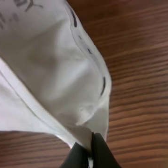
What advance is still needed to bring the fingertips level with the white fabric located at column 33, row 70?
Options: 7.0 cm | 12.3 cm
7.0 cm
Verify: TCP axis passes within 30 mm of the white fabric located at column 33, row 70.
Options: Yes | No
No
